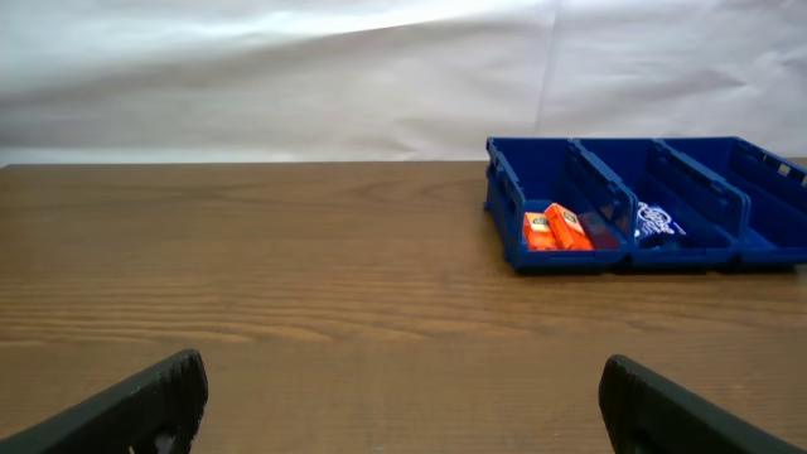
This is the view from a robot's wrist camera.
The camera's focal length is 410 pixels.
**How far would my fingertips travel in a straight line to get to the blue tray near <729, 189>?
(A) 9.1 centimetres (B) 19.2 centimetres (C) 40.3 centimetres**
(C)

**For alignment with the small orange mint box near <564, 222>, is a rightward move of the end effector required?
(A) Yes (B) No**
(A)

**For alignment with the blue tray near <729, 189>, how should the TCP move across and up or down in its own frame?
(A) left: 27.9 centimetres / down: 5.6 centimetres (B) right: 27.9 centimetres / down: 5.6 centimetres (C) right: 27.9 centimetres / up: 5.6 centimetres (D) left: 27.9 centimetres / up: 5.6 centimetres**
(B)

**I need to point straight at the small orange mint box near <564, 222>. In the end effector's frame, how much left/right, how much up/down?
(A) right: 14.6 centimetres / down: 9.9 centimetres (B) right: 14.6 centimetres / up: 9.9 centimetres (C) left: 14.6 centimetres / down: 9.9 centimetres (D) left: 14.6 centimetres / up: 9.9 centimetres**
(A)

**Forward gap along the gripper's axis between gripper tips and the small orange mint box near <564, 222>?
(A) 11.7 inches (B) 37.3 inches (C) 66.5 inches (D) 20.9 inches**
(A)

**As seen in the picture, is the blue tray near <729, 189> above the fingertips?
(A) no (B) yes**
(B)

